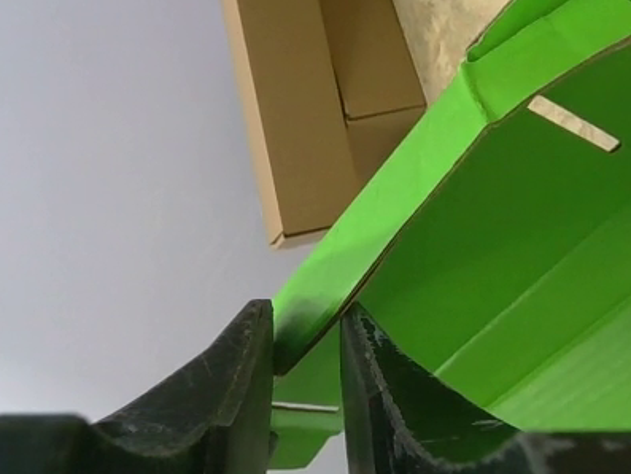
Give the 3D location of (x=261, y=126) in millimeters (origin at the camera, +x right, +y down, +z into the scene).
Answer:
(-39, -79, 450)

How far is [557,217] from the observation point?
0.16 metres

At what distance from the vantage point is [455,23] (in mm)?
389

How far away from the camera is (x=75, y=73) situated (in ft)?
2.37

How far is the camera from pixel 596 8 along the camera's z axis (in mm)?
111

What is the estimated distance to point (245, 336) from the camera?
116 mm

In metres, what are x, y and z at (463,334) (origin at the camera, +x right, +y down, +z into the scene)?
(0.044, 0.029, 0.188)

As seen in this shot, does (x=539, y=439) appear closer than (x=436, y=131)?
Yes

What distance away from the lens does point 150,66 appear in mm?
736

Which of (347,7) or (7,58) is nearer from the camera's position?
(347,7)

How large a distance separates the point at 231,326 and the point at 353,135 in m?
0.36

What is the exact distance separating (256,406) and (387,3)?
458 mm

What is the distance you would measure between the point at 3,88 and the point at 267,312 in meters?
0.70

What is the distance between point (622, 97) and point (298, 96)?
334 millimetres

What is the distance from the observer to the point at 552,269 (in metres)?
0.18

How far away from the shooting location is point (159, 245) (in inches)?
28.37

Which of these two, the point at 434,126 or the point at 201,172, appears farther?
the point at 201,172

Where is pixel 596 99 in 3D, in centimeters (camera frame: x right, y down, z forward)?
(6.1, -3.0, 13.6)

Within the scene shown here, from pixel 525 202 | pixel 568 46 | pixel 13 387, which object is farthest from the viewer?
pixel 13 387

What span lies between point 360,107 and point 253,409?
395 mm

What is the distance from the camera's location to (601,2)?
11.1 cm

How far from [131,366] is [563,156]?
0.64 metres

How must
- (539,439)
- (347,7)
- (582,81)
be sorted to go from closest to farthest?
(539,439) → (582,81) → (347,7)
